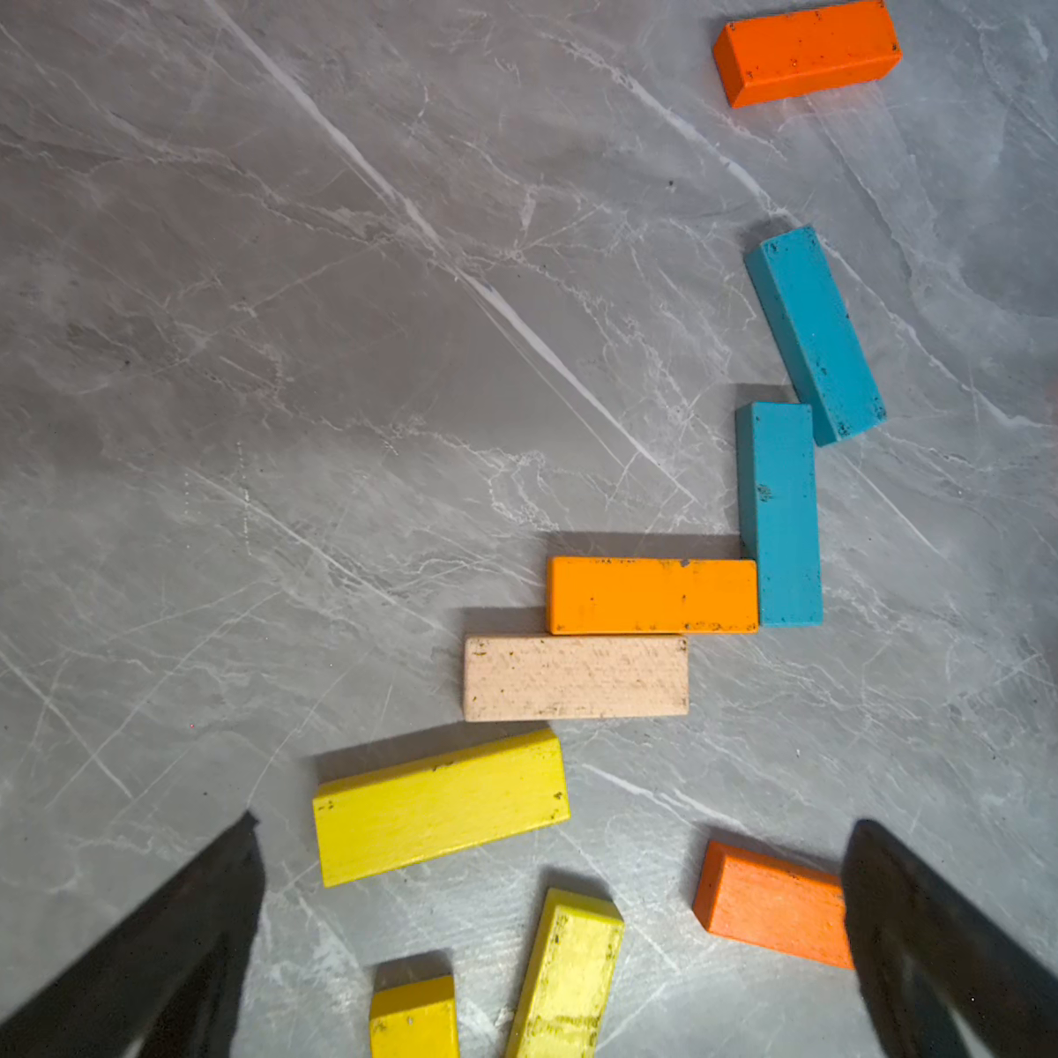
In terms of distance to the camera, between the orange block near column 797, row 53 and the yellow wooden plank near column 414, row 1016 the larger belongs to the orange block.
Straight-line distance, the orange block near column 797, row 53 to the yellow block near column 397, row 817: 0.348 meters.
The longest side of the yellow block near column 397, row 817 is approximately 0.087 meters.
